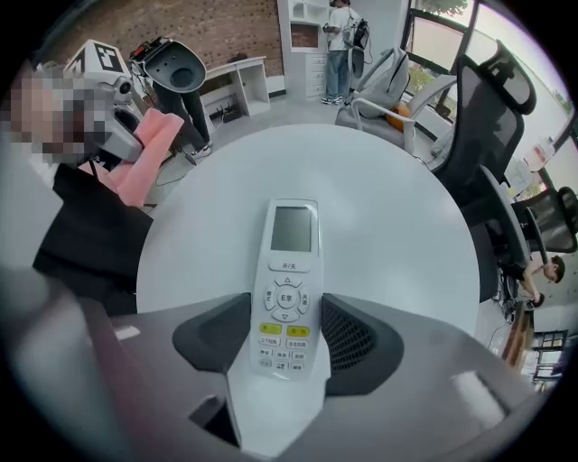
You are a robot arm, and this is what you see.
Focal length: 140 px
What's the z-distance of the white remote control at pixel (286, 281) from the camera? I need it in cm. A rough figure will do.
It's about 11 cm away.
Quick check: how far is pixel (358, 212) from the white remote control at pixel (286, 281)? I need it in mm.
About 94 mm, straight-line.
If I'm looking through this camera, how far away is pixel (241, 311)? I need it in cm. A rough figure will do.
9 cm from the camera.
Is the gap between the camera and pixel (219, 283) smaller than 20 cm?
yep
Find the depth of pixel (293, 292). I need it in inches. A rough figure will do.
Around 4 in.
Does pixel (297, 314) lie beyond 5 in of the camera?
nope
